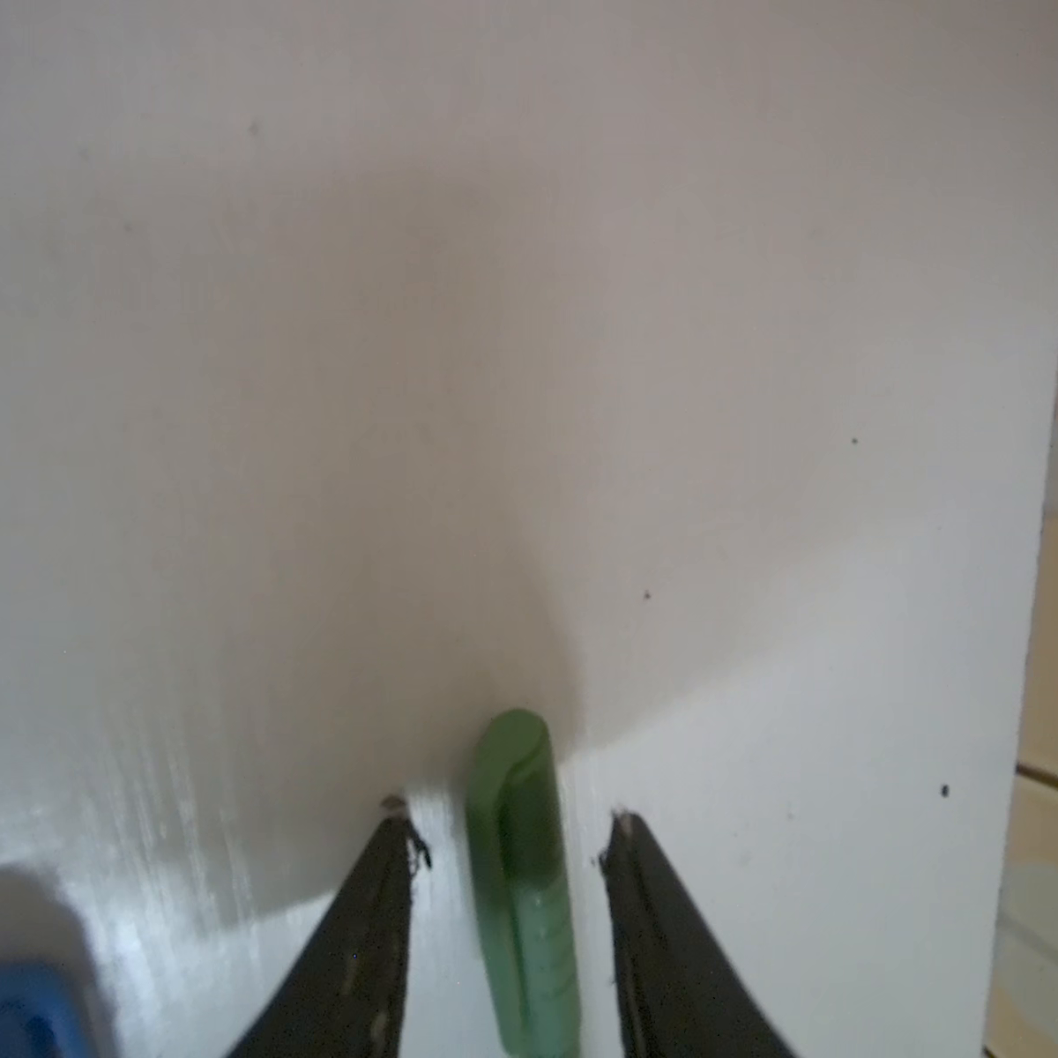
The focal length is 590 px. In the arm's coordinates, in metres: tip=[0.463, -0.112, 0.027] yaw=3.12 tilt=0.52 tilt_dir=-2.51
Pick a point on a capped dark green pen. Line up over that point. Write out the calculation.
Capped dark green pen: at (518, 879)
Going straight down, the gripper lands at: (503, 848)
Offset right in the picture ~ 0.002 m
Offset up in the picture ~ -0.006 m
Picture right, in the arm's axes = (cos(yaw), sin(yaw)) = (cos(3.12), sin(3.12)) = (-1.000, 0.022)
Picture up, in the arm's axes = (-sin(yaw), cos(yaw)) = (-0.022, -1.000)
Move = offset right * picture right + offset up * picture up = 0.002 * (-1.000, 0.022) + (-0.006) * (-0.022, -1.000) = (-0.002, 0.006) m
Goal = tip + move = (0.463, -0.112) + (-0.002, 0.006) = (0.461, -0.106) m
Length of the move = sqrt((-0.002)**2 + 0.006**2) = 0.006 m
Lined up before the move (within 0.02 m)? 0.006 < 0.02, so yes
